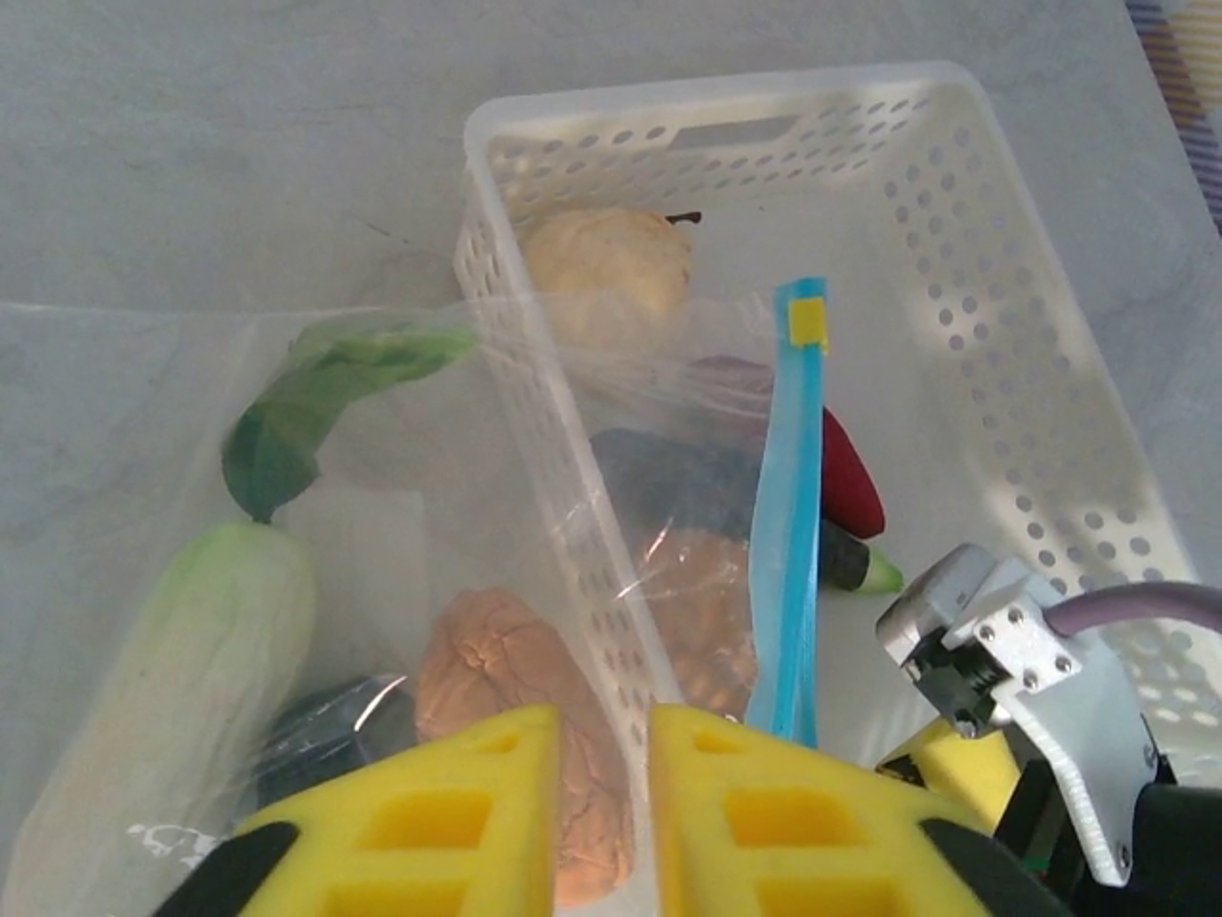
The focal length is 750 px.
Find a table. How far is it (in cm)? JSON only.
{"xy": [231, 155], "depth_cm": 29.6}
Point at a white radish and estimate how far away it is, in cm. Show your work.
Pixel: (182, 669)
Edge pixels: (96, 699), (248, 783)
Span in pixels = √((248 - 96)² + (783 - 699)²) = 174 px
Real span ≈ 5.2 cm
Distance = focal length · real span / span in pixels = 750 · 5.2 / 174 = 22.4 cm
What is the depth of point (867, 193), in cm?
40.4
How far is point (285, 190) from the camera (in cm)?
30.0
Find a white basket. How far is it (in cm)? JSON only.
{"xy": [993, 287], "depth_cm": 36.8}
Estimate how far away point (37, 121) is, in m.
0.27
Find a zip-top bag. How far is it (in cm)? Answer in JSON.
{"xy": [384, 449], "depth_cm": 29.1}
